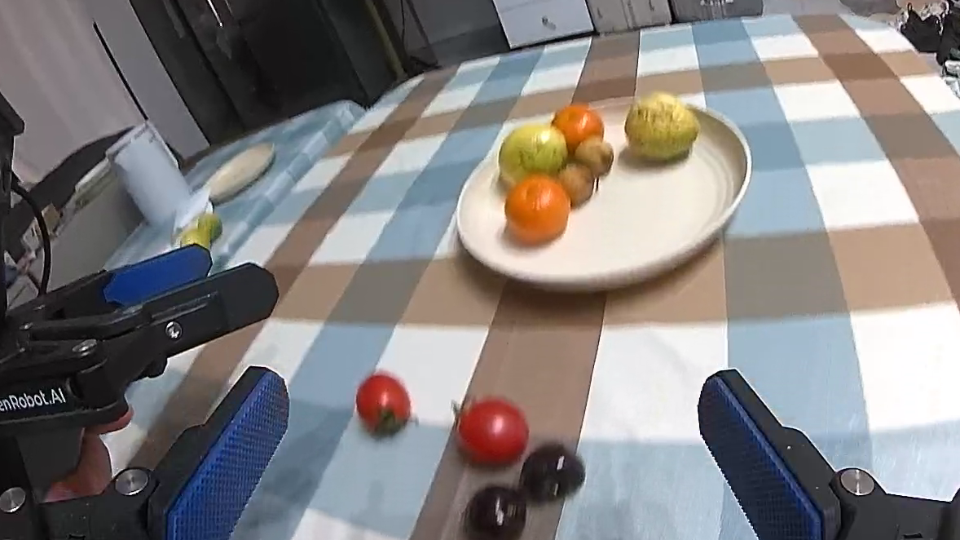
The way the plate at column 667, row 216 must go, vertically in the frame, to land at the tomatoes is down.
Carrying the tomatoes to the plate at column 667, row 216 means a horizontal move to the right in the frame.
Pushing the plate at column 667, row 216 to the tomatoes moves it, in depth from the camera, closer
